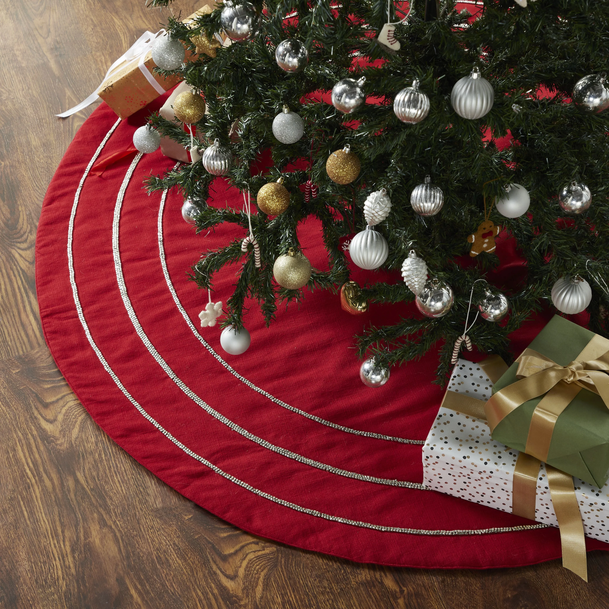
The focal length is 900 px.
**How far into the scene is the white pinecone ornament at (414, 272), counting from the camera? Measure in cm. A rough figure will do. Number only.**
127

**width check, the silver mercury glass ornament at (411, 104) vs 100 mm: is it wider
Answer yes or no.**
no

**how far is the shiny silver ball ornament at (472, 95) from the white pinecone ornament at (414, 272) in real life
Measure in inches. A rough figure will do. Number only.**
10

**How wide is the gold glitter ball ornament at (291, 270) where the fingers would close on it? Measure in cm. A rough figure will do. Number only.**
6

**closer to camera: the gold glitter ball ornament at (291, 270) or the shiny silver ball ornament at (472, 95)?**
shiny silver ball ornament

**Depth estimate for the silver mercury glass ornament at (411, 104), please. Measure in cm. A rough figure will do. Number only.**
111

